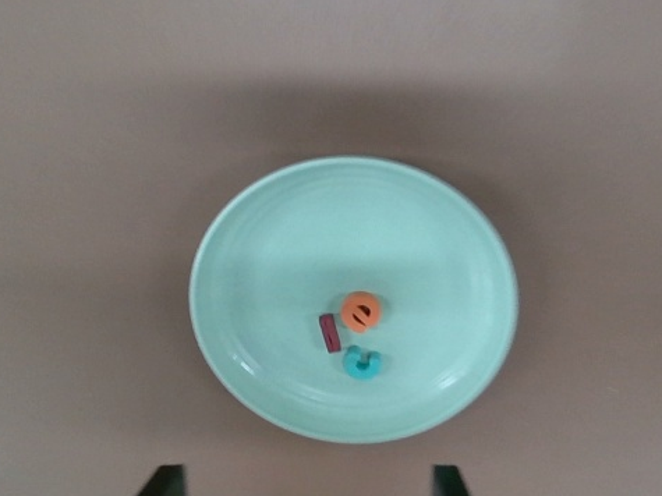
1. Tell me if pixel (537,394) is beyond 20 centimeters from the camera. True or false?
true
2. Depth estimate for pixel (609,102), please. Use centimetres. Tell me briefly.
Roughly 29.4 centimeters from the viewpoint.
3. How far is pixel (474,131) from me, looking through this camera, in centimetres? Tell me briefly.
That's 30.5 centimeters.
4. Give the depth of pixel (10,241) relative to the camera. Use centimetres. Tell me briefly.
I'd estimate 35.1 centimeters.
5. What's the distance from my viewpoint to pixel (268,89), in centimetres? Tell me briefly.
Somewhere near 30.4 centimeters.
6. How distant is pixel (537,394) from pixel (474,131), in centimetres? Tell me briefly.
It's about 19.1 centimeters.
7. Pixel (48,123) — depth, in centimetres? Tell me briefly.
Roughly 32.0 centimeters from the viewpoint.
